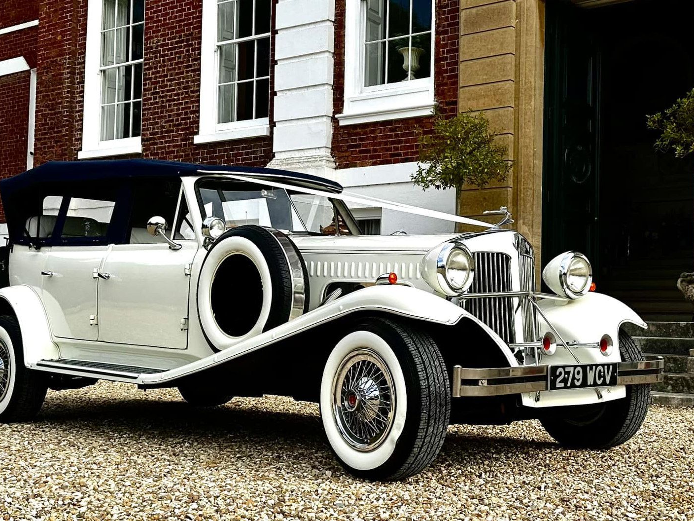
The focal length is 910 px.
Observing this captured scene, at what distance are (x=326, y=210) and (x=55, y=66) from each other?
383 inches

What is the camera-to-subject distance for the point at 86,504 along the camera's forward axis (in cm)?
373

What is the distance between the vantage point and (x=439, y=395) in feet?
13.3

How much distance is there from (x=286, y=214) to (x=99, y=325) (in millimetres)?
1428

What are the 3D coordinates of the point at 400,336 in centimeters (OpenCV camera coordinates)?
(24, 34, 414)

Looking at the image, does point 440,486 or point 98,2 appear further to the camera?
point 98,2

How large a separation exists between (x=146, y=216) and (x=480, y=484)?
2.89 meters

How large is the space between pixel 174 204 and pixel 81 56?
368 inches

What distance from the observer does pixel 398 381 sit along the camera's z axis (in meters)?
4.10

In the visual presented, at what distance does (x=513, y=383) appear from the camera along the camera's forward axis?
13.8 feet

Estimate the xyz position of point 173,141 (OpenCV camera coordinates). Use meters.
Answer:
(-2.47, -1.69, 12.92)

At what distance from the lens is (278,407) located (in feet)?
24.0

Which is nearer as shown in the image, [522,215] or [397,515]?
[397,515]

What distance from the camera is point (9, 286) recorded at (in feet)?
21.8

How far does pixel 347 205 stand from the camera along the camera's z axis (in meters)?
6.38

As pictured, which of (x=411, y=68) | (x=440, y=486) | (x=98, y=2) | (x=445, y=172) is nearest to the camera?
(x=440, y=486)

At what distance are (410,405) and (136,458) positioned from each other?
1646 mm

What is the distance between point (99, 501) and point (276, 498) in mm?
743

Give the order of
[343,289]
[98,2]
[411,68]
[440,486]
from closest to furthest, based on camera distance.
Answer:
[440,486] < [343,289] < [411,68] < [98,2]

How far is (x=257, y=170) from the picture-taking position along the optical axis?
598 centimetres

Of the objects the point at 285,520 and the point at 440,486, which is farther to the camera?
the point at 440,486

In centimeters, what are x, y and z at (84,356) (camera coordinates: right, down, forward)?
(-177, 65, 606)

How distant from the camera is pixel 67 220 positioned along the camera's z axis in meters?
6.37
